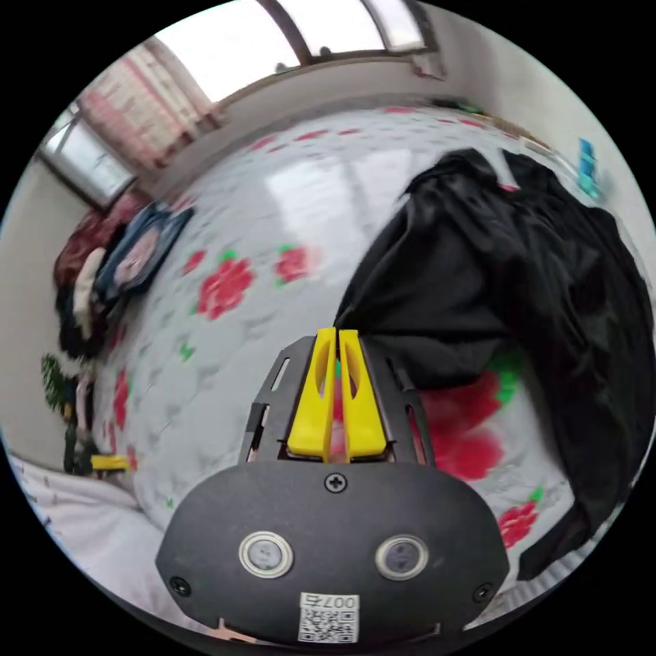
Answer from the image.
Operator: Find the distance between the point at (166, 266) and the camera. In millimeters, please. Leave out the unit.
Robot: 467
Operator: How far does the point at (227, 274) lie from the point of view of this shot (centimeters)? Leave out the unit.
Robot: 32.4
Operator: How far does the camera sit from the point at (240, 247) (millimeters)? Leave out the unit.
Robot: 343
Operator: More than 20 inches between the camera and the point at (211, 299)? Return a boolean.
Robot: false
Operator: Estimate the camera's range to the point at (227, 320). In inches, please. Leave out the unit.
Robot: 11.1
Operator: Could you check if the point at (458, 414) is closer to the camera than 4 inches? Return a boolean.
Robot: false
